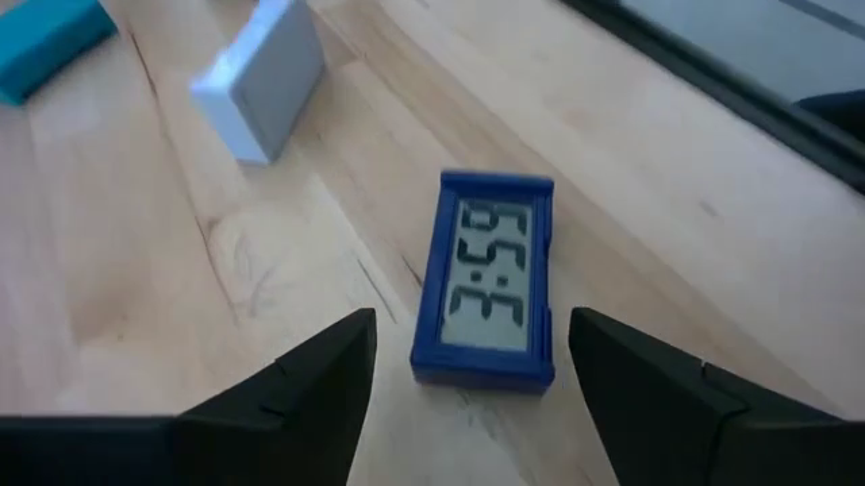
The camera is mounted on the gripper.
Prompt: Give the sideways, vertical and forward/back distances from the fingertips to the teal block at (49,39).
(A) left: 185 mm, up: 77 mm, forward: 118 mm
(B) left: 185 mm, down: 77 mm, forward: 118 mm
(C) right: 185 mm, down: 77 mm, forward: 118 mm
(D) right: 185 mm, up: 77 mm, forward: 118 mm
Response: (A) left: 185 mm, up: 77 mm, forward: 118 mm

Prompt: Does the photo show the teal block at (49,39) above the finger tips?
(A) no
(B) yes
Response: (B) yes

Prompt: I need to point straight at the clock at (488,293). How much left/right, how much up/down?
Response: Right: 4 mm, up: 4 mm

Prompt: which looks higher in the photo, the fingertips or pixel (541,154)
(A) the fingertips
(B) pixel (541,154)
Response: (B) pixel (541,154)

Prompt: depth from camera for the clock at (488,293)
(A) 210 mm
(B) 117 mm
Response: (B) 117 mm

